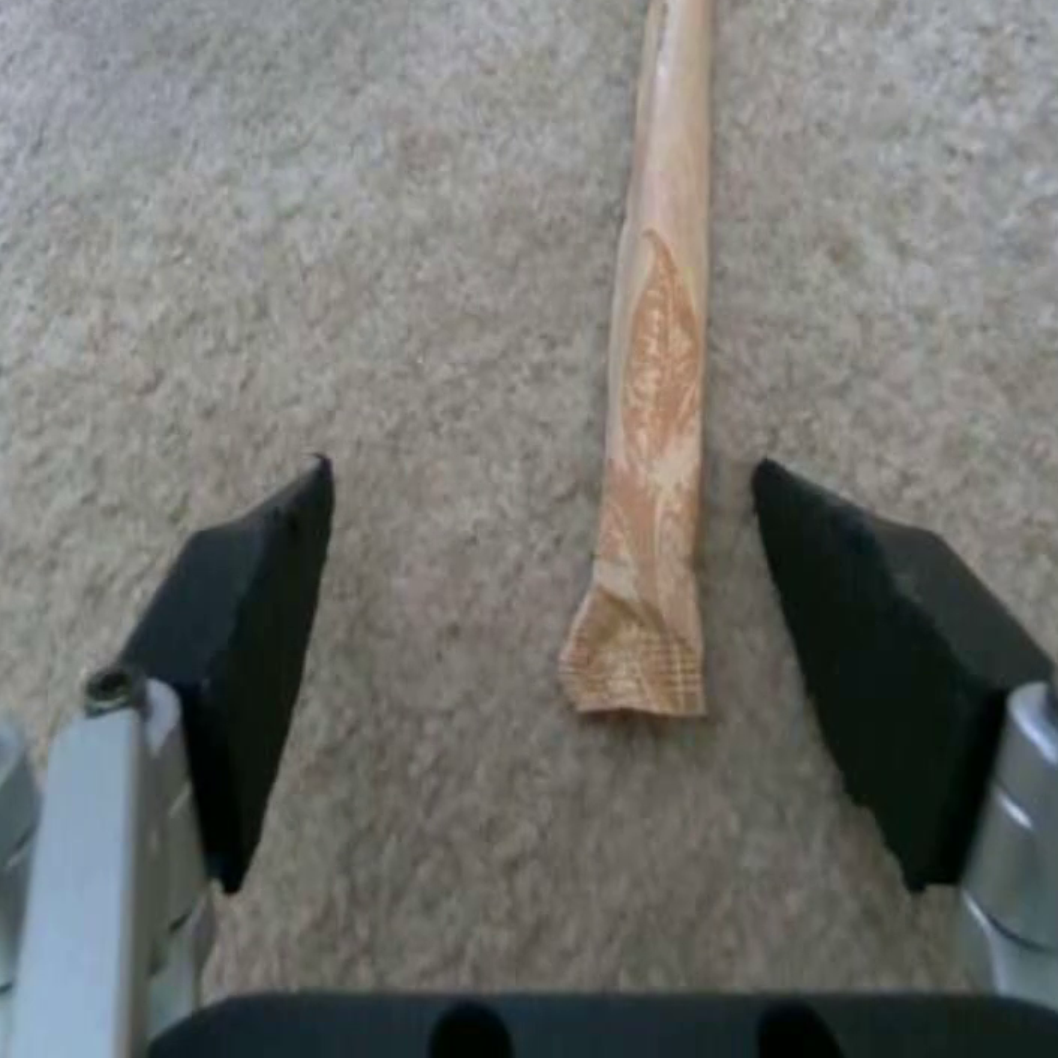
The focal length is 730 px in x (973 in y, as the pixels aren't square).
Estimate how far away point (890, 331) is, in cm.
13.2
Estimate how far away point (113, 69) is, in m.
0.24
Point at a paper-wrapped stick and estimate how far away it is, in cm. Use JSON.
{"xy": [661, 372], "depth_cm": 12.4}
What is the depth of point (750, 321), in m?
0.14
